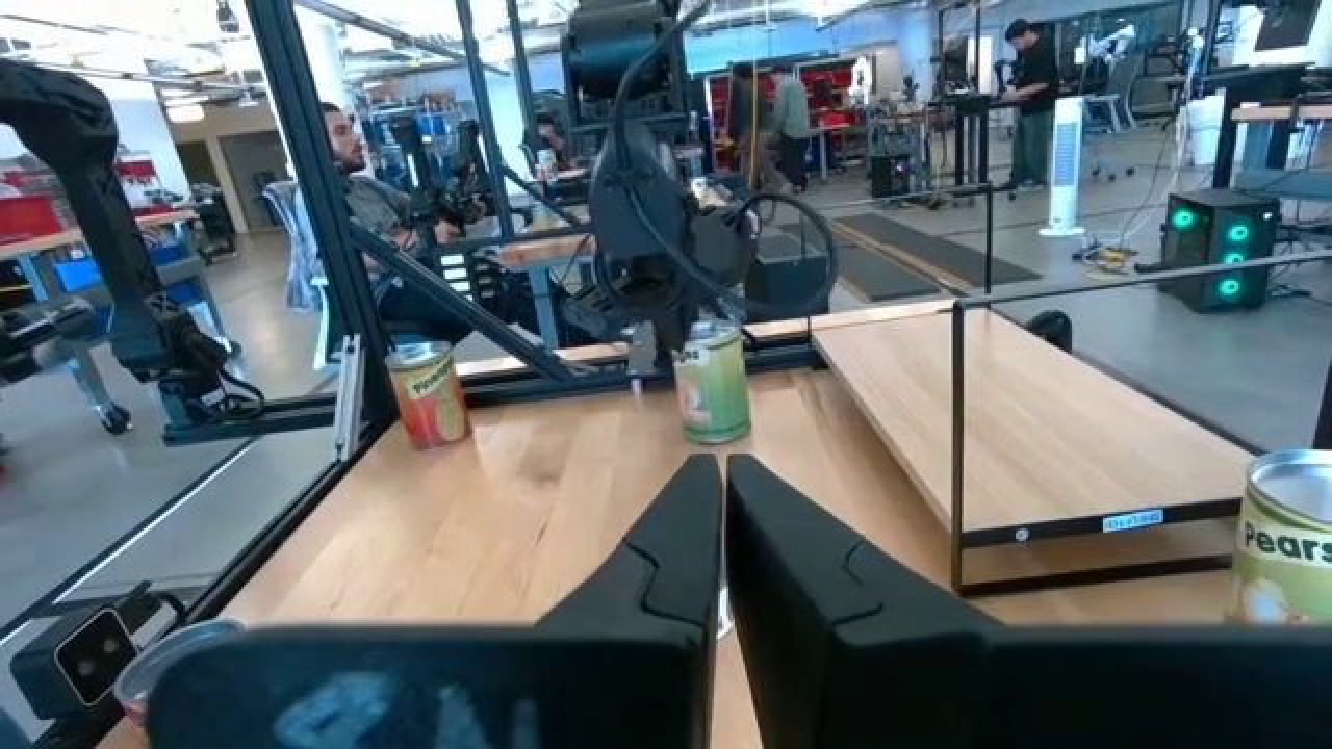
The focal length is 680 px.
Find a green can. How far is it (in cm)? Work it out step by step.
Pixel: (710, 383)
Edges: (703, 320), (718, 444)
Size in pixels = √((718 − 703)² + (444 − 320)²) = 125 px
Real size ≈ 11.8 cm
Depth = focal length × real size ÷ size in pixels = 680 × 11.8 ÷ 125 = 64.2 cm
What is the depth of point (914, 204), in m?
5.191
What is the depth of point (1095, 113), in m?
4.613
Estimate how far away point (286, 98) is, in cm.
70.6
